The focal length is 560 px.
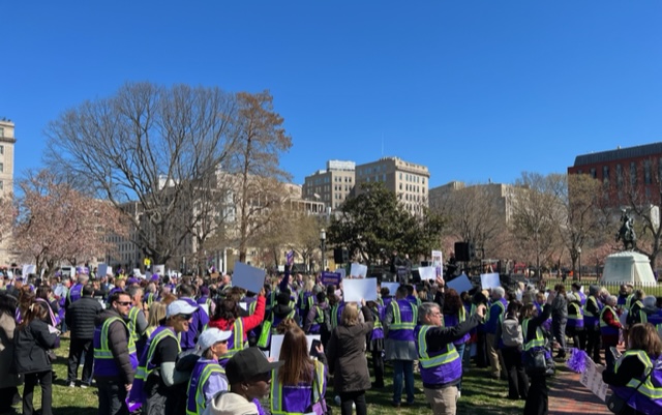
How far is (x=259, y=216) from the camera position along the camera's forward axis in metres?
44.2

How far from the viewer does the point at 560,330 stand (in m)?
13.0

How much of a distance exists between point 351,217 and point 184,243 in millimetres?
13586

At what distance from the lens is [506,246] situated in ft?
214

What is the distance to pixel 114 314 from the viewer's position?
6766 millimetres

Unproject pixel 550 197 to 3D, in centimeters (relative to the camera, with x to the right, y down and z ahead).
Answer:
(2249, -106, 5725)

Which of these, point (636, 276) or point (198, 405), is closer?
point (198, 405)

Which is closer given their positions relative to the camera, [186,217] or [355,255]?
[186,217]

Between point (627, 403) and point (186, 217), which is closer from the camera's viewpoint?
point (627, 403)

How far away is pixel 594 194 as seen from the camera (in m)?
54.9

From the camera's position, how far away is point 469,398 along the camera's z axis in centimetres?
960

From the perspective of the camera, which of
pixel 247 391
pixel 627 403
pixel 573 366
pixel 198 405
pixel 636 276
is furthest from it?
pixel 636 276

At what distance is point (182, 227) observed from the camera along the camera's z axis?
37.8 meters

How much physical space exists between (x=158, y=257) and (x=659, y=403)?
34.8m

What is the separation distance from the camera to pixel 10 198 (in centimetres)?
4600

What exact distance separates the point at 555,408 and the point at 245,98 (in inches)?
1429

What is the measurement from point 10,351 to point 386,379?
22.1 feet

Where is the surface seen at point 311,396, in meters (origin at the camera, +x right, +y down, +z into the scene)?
(-0.16, 1.61, 4.76)

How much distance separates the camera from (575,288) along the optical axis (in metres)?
13.9

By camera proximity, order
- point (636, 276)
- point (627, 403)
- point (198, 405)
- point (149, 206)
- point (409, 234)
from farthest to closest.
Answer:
point (409, 234)
point (149, 206)
point (636, 276)
point (627, 403)
point (198, 405)

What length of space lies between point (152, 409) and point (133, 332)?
204 centimetres

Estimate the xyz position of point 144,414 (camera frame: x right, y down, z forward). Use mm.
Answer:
(-1903, 2109, 5703)

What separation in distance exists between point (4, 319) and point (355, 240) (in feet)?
124
